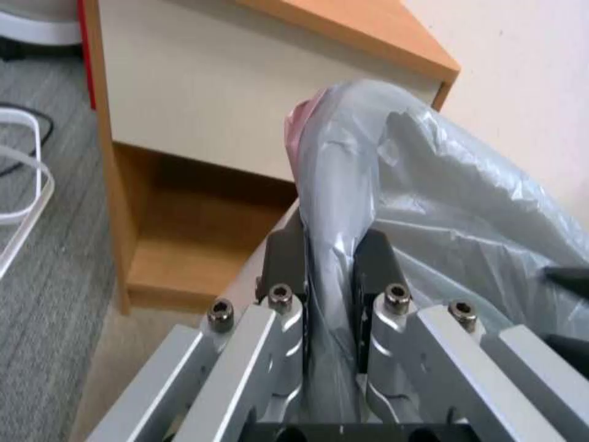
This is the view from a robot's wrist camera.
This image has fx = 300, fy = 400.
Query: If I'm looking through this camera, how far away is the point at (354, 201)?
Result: I'd estimate 110 mm.
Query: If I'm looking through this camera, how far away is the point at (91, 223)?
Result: I'd estimate 601 mm.
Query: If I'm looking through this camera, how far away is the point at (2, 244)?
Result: I'd estimate 523 mm.
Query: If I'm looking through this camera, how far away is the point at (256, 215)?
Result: I'd estimate 663 mm.
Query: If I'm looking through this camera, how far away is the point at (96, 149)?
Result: I'd estimate 715 mm.
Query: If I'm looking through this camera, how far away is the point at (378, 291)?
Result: I'd estimate 96 mm.
